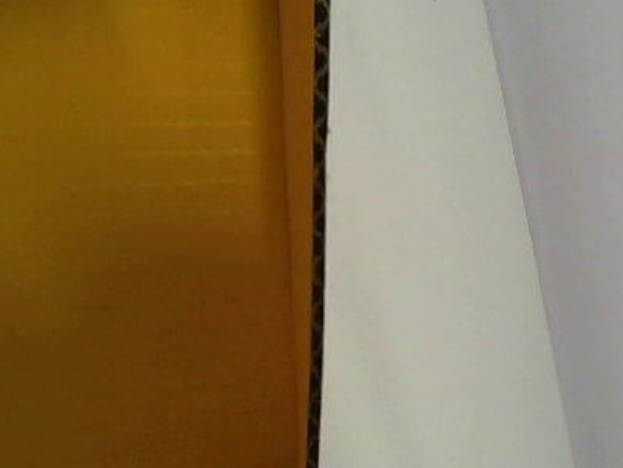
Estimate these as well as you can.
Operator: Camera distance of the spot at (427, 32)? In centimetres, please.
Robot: Approx. 30.9 cm
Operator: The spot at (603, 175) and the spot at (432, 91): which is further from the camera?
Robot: The spot at (603, 175)
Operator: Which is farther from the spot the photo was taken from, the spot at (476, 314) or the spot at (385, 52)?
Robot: The spot at (476, 314)
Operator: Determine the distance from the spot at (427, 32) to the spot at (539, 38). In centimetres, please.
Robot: Approx. 10.1 cm
